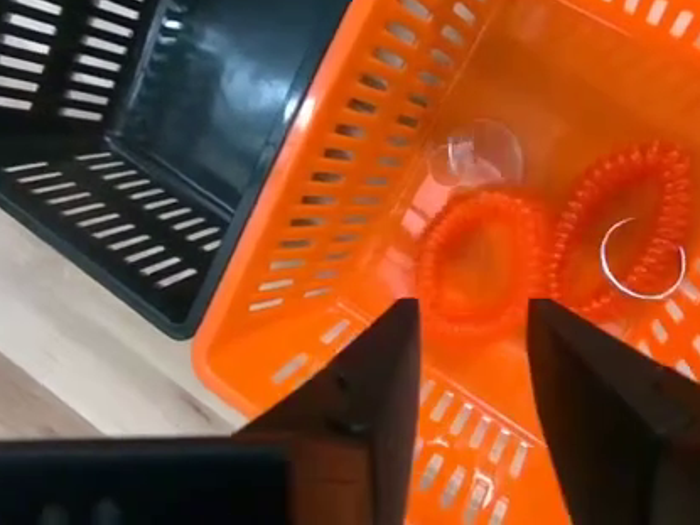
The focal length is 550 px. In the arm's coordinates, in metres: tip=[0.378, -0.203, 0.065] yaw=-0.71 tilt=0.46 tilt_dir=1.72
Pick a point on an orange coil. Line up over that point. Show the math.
Orange coil: at (466, 318)
Spot straight below the gripper: (535, 276)
Error right in the picture ≈ -0.022 m
Error up in the picture ≈ -0.015 m
Picture right, in the arm's axes = (cos(yaw), sin(yaw)) = (cos(-0.71), sin(-0.71)) = (0.758, -0.652)
Picture up, in the arm's axes = (-sin(yaw), cos(yaw)) = (0.652, 0.758)
Move = error right · picture right + error up · picture up = -0.022 · (0.758, -0.652) + (-0.015) · (0.652, 0.758) = (-0.026, 0.003) m
Goal = tip + move = (0.378, -0.203) + (-0.026, 0.003) = (0.352, -0.200) m
Distance to move = √((-0.026)² + 0.003²) = 0.026 m
Lined up before moving (within 0.02 m)? 0.026 ≥ 0.02, so no
